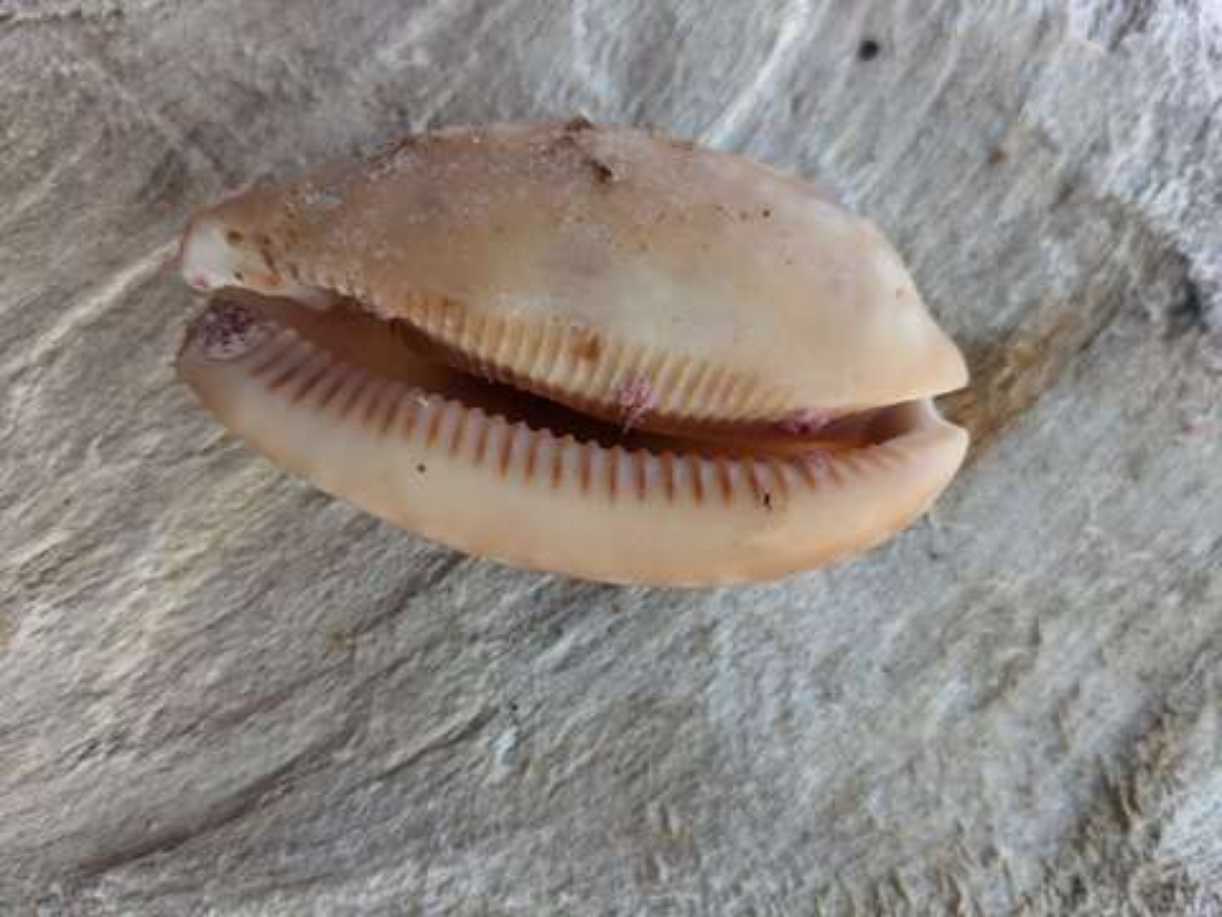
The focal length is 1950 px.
Measure the tan shell dome for me, longest side. -> It comes to about 6.9 cm.
What does the tan shell dome measure across? -> Somewhere near 3.8 cm.
Give me the range from the camera to the tan shell dome. -> Close to 16.4 cm.
